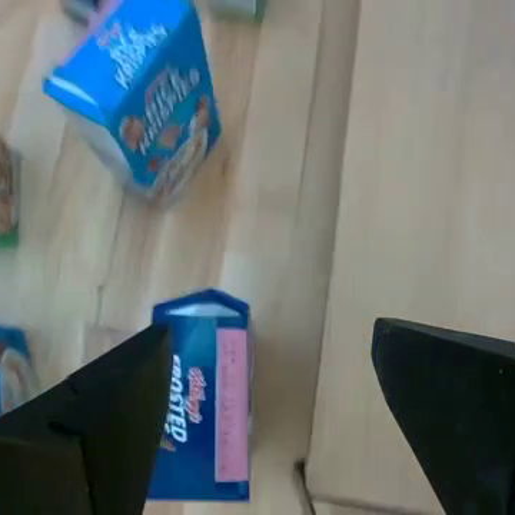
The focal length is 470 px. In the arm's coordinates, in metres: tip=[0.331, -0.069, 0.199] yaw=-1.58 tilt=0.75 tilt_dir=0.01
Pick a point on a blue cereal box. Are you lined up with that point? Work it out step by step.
Blue cereal box: at (205, 394)
Spot straight below the gripper: (252, 414)
Gap right in the image ≈ -0.020 m
Gap up in the image ≈ -0.003 m
Image right, in the arm's axes = (cos(yaw), sin(yaw)) = (cos(-1.58), sin(-1.58)) = (-0.009, -1.000)
Image up, in the arm's axes = (-sin(yaw), cos(yaw)) = (1.000, -0.009)
Move = gap right · image right + gap up · image up = -0.020 · (-0.009, -1.000) + (-0.003) · (1.000, -0.009) = (-0.003, 0.020) m
Target = tip + move = (0.331, -0.069) + (-0.003, 0.020) = (0.328, -0.049) m
Distance to move = √((-0.003)² + 0.020²) = 0.02022 m
Lined up (within 0.02 m)? 0.02022 ≥ 0.02, so no
